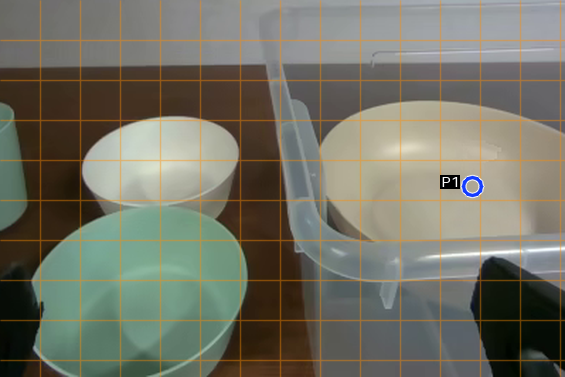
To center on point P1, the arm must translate right.
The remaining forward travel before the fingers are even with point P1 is 24.8 cm.
